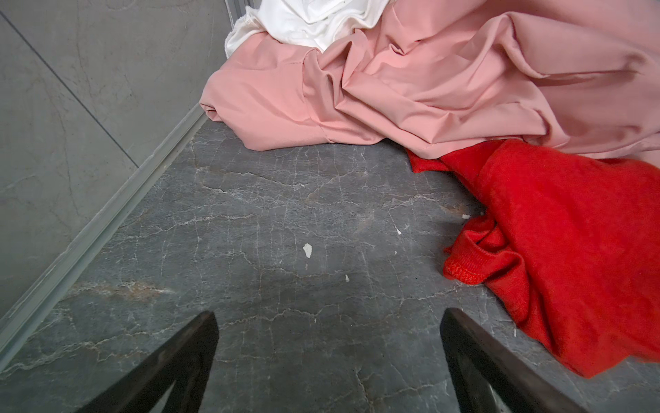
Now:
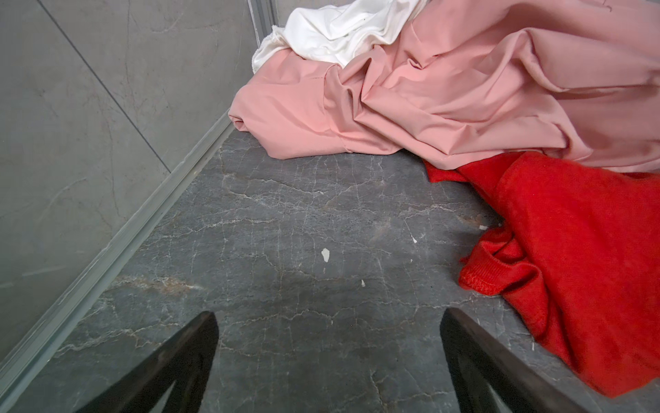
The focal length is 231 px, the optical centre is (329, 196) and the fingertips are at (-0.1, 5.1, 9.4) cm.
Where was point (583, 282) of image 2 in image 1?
[563, 267]
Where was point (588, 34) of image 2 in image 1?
[567, 19]
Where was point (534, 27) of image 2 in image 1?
[515, 11]
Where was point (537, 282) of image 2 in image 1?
[520, 270]
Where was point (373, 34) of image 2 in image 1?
[353, 17]
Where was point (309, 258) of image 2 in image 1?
[290, 254]
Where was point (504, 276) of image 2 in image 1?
[488, 265]
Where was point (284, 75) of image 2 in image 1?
[259, 60]
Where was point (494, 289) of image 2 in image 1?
[478, 278]
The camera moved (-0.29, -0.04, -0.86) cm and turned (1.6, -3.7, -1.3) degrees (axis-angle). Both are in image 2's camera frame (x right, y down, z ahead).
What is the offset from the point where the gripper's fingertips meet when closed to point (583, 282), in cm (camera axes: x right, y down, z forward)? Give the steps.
Match in image 1: (563, 267)
Lens distortion: small
Without the rotation = (563, 267) rotated by (-1.6, 3.7, 1.3) degrees = (596, 286)
Disparity in x = 596 - 583 = 13 px
Pixels from centre = 596 - 329 = 267 px
Depth = (focal length × move right - pixels from centre × move ahead) / disparity = (231 × (-0.29) - 267 × (-0.86)) / 13 = (-66.99 - (-229.62)) / 13 = 162.63 / 13 = 12.5 cm
Right of the camera ≈ 13.7 cm
Down from the camera ≈ 4.4 cm
Offset = (right, down, depth) - fingertips = (13.7, 4.4, 12.5) - (-0.1, 5.1, 9.4) = (13.8, -0.7, 3.1) cm
Between the fingers? no
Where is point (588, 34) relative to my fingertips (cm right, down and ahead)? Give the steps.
Match in image 1: (567, 19)
Lens distortion: small
Without the rotation = (567, 19) rotated by (-1.6, 3.7, 1.3) degrees = (599, 23)
Disparity in x = 599 - 588 = 11 px
Pixels from centre = 599 - 329 = 270 px
Depth = (focal length × move right - pixels from centre × move ahead) / disparity = (231 × (-0.29) - 270 × (-0.86)) / 11 = (-66.99 - (-232.2)) / 11 = 165.21 / 11 = 15.0 cm
Right of the camera ≈ 16.9 cm
Down from the camera ≈ -9.8 cm
Offset = (right, down, depth) - fingertips = (16.9, -9.8, 15.0) - (-0.1, 5.1, 9.4) = (17.0, -14.9, 5.6) cm
Between the fingers? no
